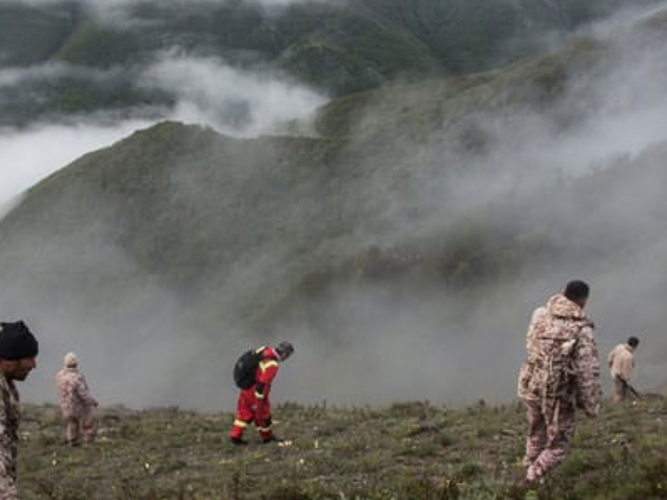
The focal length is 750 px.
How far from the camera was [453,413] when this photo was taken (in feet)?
55.5

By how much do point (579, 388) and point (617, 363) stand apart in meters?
11.4

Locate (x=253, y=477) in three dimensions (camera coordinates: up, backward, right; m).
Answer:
(-3.44, -11.35, -1.21)

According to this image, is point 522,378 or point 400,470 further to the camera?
point 400,470

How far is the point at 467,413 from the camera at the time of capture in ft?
54.9

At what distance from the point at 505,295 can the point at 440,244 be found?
47.9 ft

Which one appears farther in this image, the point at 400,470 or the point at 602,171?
the point at 602,171

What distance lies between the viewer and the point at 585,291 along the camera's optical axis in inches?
308

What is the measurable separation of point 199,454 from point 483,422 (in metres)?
5.62

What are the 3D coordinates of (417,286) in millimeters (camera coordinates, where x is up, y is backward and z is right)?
(-3631, -73669, 8247)

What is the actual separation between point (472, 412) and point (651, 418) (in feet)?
15.3

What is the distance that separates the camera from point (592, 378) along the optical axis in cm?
773

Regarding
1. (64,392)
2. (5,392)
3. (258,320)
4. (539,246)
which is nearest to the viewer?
(5,392)

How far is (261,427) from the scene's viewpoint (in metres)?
14.5

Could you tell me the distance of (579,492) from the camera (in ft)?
24.8

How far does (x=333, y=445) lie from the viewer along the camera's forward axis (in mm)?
13663

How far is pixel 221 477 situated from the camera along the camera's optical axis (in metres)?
11.7

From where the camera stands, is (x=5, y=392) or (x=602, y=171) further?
(x=602, y=171)

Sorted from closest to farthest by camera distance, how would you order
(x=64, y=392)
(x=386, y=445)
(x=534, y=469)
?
(x=534, y=469) → (x=386, y=445) → (x=64, y=392)

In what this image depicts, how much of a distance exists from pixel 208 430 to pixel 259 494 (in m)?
8.85

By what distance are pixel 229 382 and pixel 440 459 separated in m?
58.8

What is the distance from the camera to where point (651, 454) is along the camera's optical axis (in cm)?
969

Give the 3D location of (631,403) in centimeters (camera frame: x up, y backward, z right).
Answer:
(-324, -1564, 627)
